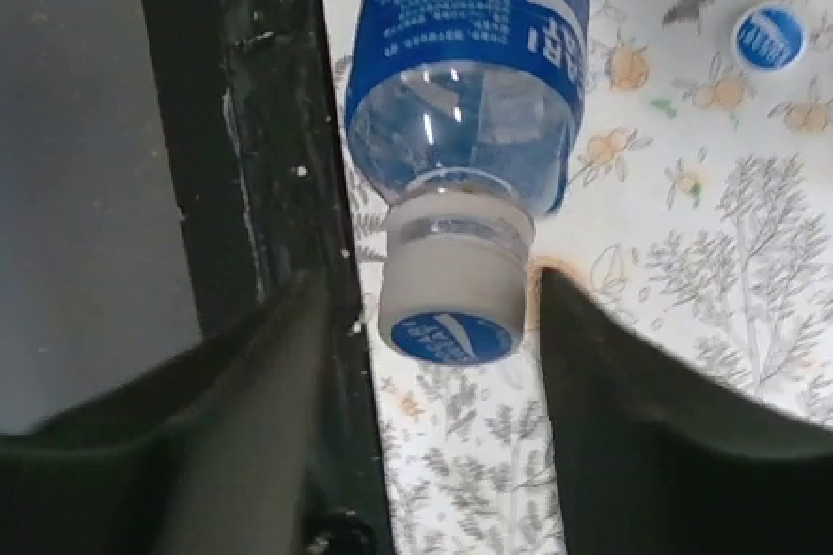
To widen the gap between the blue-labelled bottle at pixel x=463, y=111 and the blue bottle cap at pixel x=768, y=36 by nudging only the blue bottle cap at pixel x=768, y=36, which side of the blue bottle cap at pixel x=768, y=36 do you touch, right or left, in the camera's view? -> Left
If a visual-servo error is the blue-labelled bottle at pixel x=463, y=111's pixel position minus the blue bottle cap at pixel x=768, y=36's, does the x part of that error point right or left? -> Left
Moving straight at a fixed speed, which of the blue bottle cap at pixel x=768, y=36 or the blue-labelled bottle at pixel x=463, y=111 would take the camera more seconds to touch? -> The blue bottle cap
